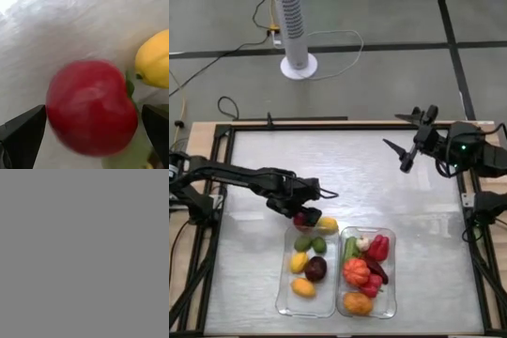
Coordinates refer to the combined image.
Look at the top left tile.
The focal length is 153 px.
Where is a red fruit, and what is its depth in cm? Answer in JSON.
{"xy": [90, 107], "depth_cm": 8.6}
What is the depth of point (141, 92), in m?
0.17
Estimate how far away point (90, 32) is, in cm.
13.8
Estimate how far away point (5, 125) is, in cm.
7.3
